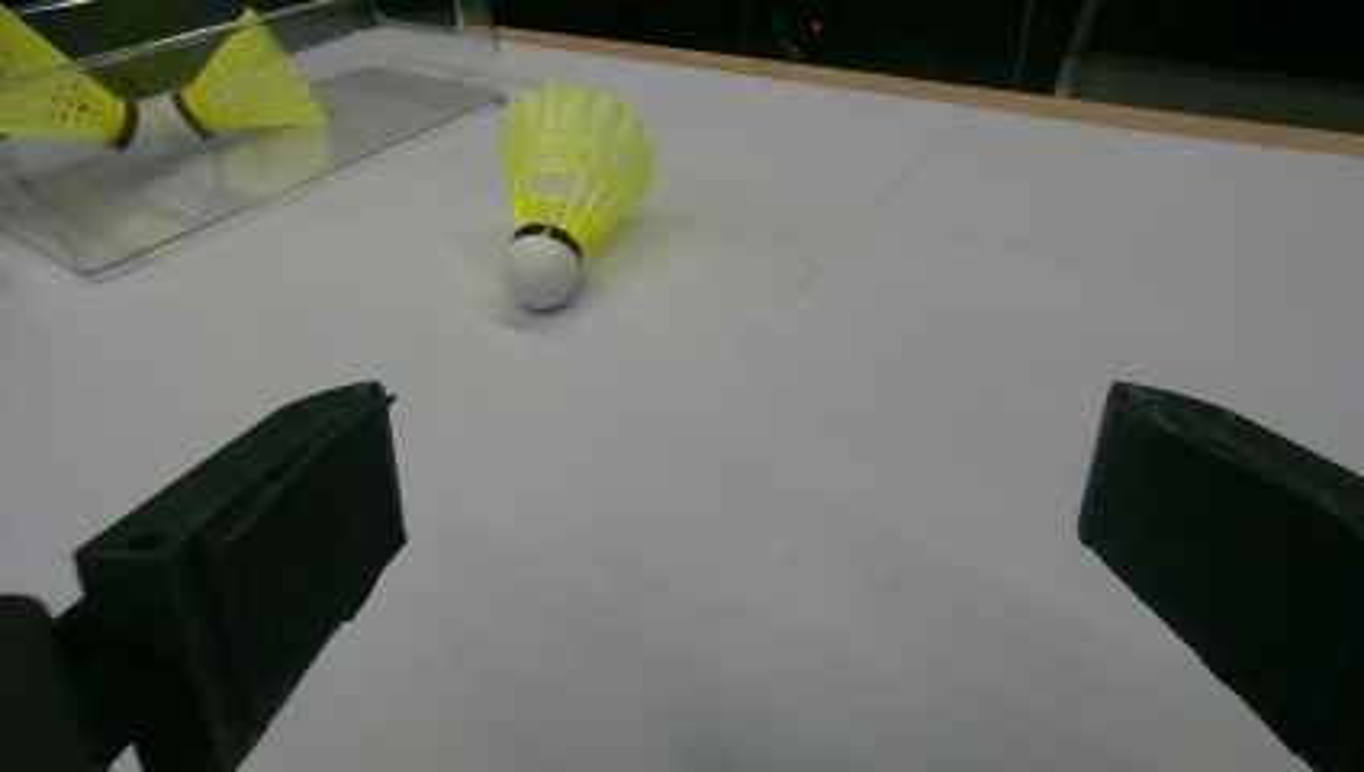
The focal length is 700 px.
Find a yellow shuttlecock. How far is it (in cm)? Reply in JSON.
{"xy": [249, 91], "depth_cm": 31.1}
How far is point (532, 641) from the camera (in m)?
0.16
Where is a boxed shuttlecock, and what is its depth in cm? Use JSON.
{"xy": [188, 104], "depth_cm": 29.0}
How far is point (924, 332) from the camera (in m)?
0.24
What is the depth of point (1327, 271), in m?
0.26
